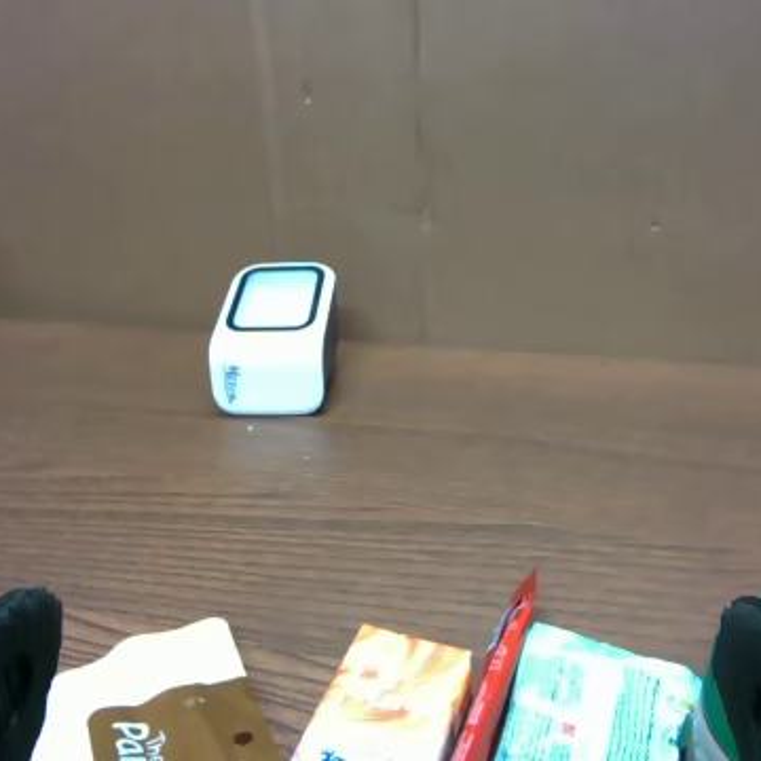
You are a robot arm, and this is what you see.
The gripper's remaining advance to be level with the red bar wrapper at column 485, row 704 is 4.5 in.
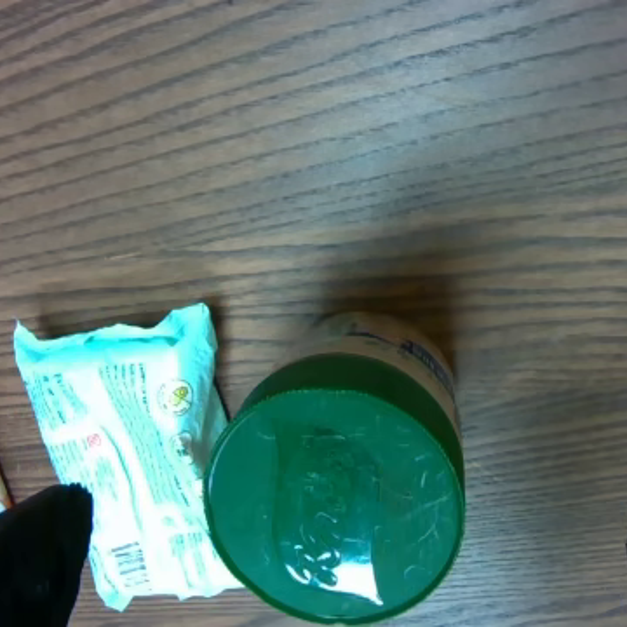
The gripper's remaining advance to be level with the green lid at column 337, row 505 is 1.2 in.
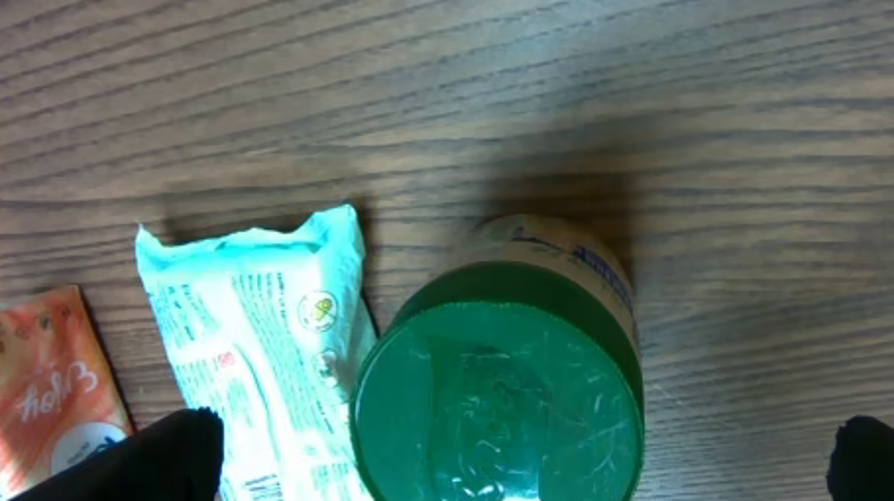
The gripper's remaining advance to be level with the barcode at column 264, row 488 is 3.6 in.
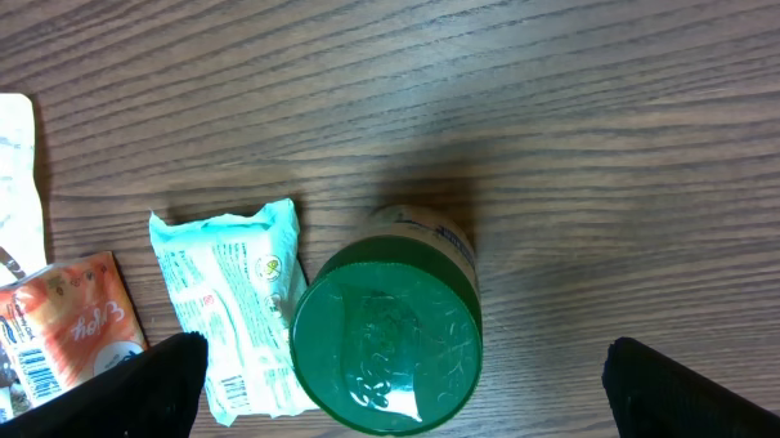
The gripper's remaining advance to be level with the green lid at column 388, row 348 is 1.2 in.
